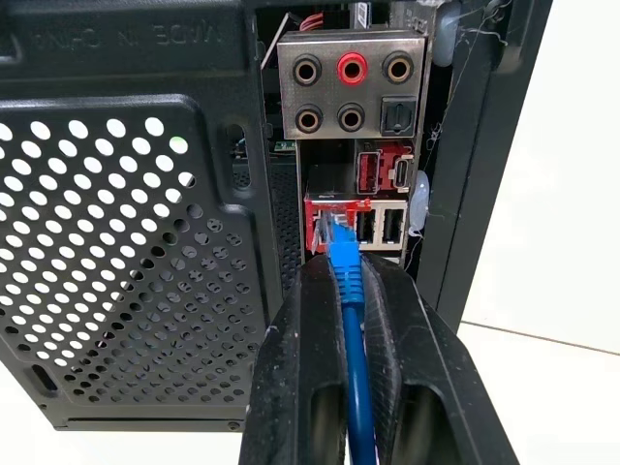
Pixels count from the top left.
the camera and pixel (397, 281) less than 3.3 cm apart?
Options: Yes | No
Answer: No
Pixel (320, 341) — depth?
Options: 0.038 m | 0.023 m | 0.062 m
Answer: 0.062 m
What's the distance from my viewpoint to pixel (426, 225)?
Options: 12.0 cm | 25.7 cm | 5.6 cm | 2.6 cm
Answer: 12.0 cm
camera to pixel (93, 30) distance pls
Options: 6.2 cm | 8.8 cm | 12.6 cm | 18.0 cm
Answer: 8.8 cm
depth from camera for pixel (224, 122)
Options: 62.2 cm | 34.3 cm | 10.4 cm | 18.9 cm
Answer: 10.4 cm
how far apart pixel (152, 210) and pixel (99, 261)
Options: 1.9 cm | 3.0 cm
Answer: 3.0 cm
